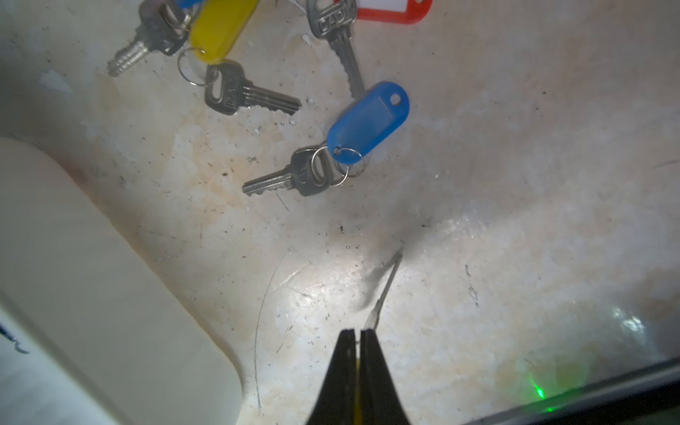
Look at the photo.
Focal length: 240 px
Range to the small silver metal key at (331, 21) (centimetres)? approx. 11.9cm
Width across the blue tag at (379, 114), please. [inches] approx. 0.9in
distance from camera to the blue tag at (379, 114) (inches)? approx. 4.8in
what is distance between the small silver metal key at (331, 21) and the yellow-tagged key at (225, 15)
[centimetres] approx. 5.4cm
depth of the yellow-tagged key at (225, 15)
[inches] approx. 4.7in
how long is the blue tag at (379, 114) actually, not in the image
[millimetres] approx. 48mm
